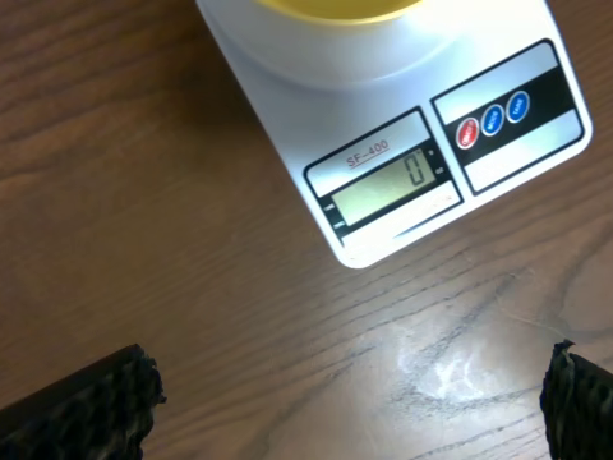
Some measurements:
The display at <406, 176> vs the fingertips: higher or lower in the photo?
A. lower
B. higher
B
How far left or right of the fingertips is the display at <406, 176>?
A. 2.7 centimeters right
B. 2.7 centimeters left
A
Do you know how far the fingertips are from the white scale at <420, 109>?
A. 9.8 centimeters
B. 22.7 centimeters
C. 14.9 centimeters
C
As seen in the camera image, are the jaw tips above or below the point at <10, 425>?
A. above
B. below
A
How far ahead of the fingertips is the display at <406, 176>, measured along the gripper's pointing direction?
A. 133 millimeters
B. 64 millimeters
A
